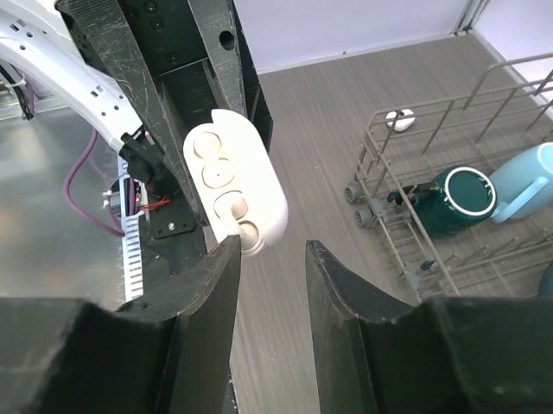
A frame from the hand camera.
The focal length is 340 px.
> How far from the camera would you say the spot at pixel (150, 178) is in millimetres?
490 millimeters
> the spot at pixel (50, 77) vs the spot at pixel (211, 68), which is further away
the spot at pixel (50, 77)
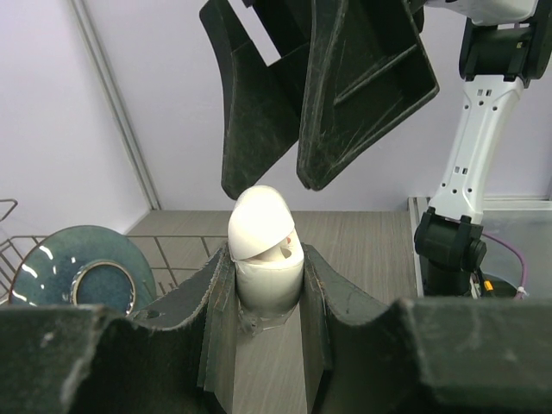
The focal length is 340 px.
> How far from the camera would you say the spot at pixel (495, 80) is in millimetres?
422 millimeters
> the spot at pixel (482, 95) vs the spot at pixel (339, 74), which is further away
the spot at pixel (482, 95)
